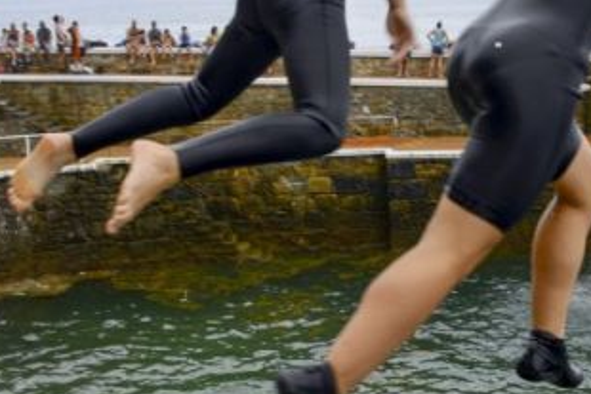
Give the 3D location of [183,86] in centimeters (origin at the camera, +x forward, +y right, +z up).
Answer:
(333, -35, 35)

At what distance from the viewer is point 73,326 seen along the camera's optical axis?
23.3 m

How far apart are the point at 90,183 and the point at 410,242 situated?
26.4 feet

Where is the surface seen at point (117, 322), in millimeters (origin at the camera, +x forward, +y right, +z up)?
(23359, -3847, -2735)

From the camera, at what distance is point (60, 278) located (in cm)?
2646

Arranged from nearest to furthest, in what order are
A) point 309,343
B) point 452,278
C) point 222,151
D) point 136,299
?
point 452,278
point 222,151
point 309,343
point 136,299

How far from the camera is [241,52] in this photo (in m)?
3.28

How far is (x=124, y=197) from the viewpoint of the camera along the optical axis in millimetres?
2815

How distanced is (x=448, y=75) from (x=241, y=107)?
2676 cm

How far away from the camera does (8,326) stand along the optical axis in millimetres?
23489

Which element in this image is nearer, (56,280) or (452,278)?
(452,278)

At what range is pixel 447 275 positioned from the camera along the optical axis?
7.90 feet

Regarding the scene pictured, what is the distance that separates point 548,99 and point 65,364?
64.9 feet

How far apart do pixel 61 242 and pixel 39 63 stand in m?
9.09

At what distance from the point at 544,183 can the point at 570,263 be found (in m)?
0.69

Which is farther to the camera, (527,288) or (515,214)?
(527,288)

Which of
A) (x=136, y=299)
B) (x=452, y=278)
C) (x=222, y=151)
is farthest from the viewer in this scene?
(x=136, y=299)

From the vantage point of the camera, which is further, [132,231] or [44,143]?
[132,231]

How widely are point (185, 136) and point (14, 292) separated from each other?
6.46m

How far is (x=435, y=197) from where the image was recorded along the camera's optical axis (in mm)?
25199

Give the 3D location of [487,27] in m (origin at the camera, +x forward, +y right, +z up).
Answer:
(2.49, 0.47, 0.42)

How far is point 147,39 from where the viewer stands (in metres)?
36.3

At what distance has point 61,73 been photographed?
3319 cm
